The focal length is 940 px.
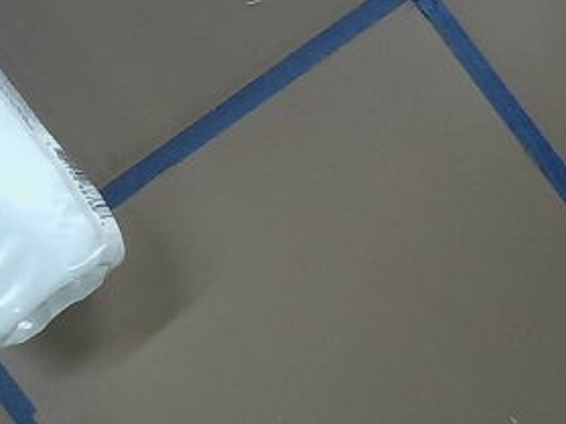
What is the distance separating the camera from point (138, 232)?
1.289ft

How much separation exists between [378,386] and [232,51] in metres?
0.154

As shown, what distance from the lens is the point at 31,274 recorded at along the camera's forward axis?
317 mm

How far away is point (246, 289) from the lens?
0.392 metres

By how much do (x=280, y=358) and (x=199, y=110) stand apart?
4.31 inches

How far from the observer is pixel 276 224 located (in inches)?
15.59

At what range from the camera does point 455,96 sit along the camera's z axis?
1.335 feet

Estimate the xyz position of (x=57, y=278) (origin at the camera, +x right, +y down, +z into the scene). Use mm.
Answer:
(-77, 23, 321)

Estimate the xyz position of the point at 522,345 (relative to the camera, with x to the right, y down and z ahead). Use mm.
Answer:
(101, 56, 394)

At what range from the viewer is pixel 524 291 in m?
0.397

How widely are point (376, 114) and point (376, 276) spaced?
6.9cm

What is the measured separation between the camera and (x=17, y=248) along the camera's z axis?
0.316 metres

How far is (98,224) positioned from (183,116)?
0.081 meters

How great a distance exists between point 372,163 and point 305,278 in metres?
0.057

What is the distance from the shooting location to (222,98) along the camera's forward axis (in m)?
0.402

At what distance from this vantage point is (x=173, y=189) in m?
0.396

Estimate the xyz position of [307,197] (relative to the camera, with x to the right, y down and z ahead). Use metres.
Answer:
(0.010, -0.006, 0.398)

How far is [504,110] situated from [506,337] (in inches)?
3.81
